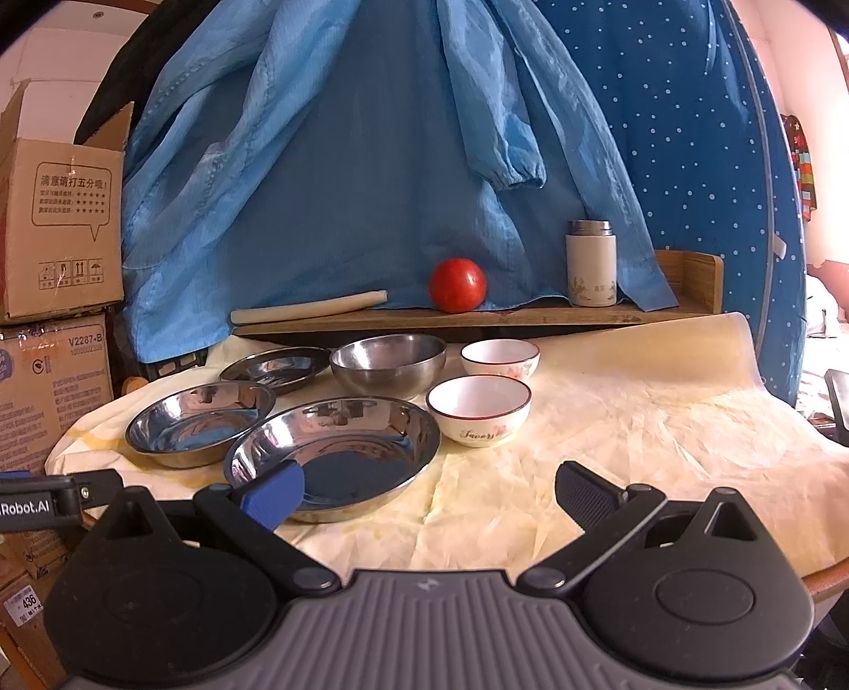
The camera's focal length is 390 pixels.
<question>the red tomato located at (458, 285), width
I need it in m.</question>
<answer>0.072 metres</answer>
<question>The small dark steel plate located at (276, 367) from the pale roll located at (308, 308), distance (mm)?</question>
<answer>93 millimetres</answer>
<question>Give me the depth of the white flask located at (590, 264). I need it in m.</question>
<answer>0.447 metres</answer>
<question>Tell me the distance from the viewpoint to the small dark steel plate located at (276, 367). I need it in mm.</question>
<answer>519 millimetres</answer>
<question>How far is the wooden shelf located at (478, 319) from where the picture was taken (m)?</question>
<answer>0.469 metres</answer>
